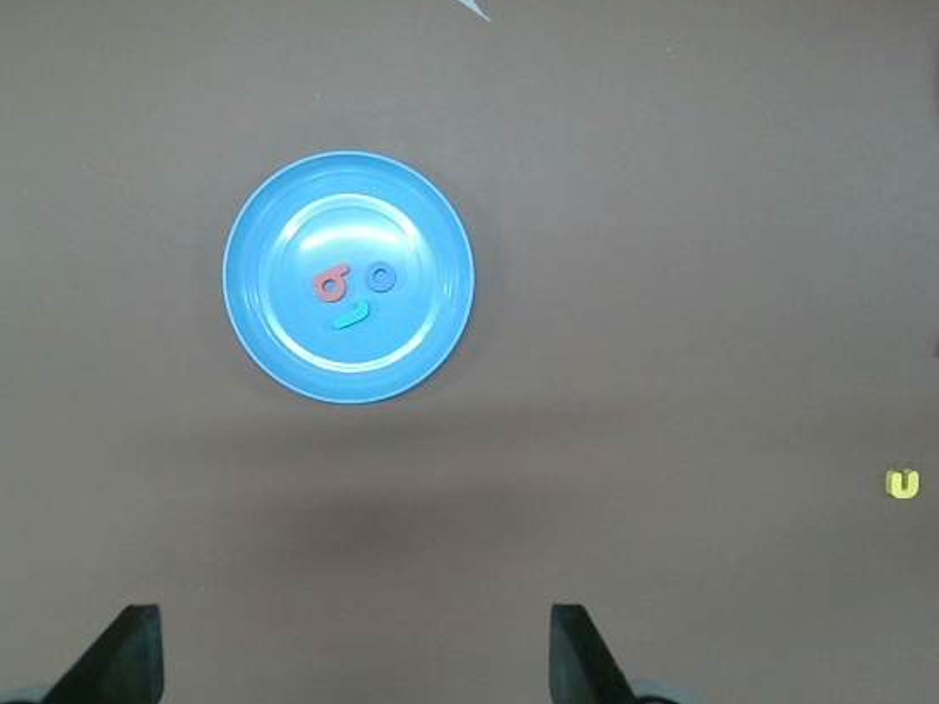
How far does the hand need to go straight ahead to be even with the blue plate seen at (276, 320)?
Answer:
Approx. 0.381 meters
In its own camera frame, must the tool tip rise or drop to point straight at the blue plate?
Answer:
Up
Would you say the blue plate is left or right of the gripper?
Answer:
Left
